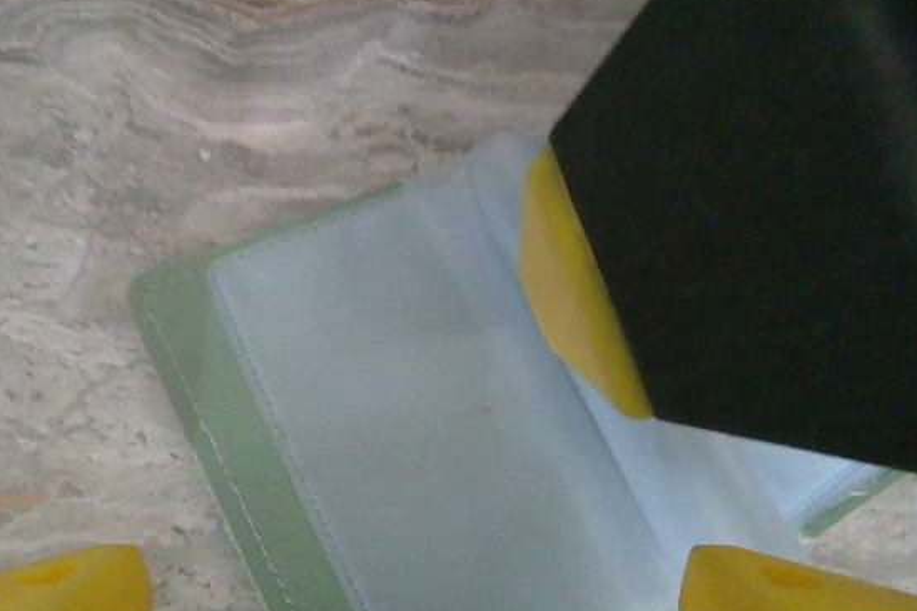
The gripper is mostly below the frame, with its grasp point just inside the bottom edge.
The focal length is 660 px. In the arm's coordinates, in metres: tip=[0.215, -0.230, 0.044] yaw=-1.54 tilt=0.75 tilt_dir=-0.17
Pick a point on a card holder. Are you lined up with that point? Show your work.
Card holder: at (415, 504)
Where the gripper would land if lowered vertically: (385, 570)
Error right in the image ≈ 0.006 m
Error up in the image ≈ 0.012 m
Image right, in the arm's axes = (cos(yaw), sin(yaw)) = (cos(-1.54), sin(-1.54)) = (0.031, -1.000)
Image up, in the arm's axes = (-sin(yaw), cos(yaw)) = (1.000, 0.031)
Move = error right × image right + error up × image up = 0.006 × (0.031, -1.000) + 0.012 × (1.000, 0.031) = (0.012, -0.006) m
Target = tip + move = (0.215, -0.230) + (0.012, -0.006) = (0.227, -0.236) m
Length of the move = √(0.012² + (-0.006)²) = 0.013 m
Lined up (within 0.02 m)? 0.013 < 0.02, so yes
